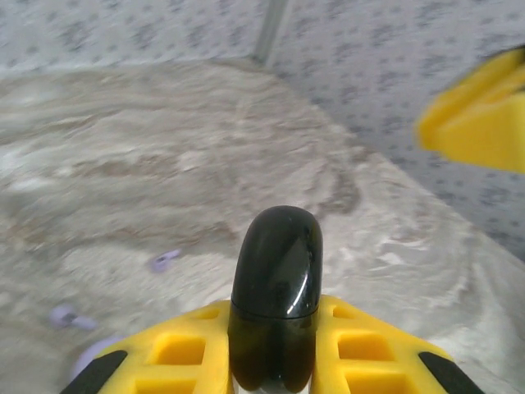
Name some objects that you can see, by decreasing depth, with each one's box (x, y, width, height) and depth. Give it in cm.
purple round object: [151, 256, 19, 17]; 30.7 cm
small purple plastic part: [149, 250, 31, 23]; 30.6 cm
small purple plastic part: [48, 304, 50, 27]; 24.8 cm
purple round object: [48, 304, 30, 24]; 24.7 cm
small purple plastic part: [71, 336, 54, 45]; 22.5 cm

